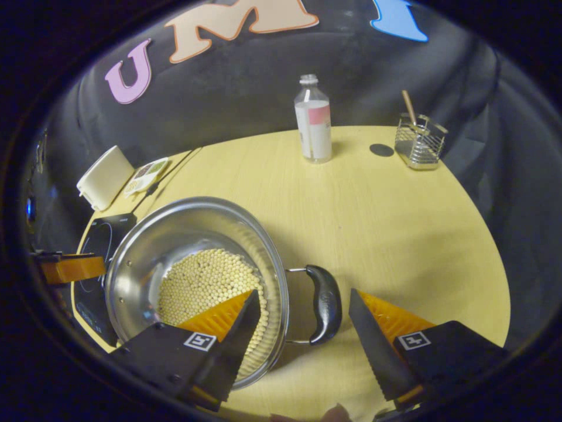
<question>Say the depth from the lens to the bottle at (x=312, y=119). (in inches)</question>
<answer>11.1 in.</answer>
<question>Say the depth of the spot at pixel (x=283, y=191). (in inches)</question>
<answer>12.8 in.</answer>
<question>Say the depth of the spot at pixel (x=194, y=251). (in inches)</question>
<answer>10.7 in.</answer>
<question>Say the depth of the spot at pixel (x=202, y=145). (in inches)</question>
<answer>21.3 in.</answer>
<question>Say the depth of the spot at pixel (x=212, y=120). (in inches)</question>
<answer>18.3 in.</answer>
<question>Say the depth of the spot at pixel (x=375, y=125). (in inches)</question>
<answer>17.2 in.</answer>
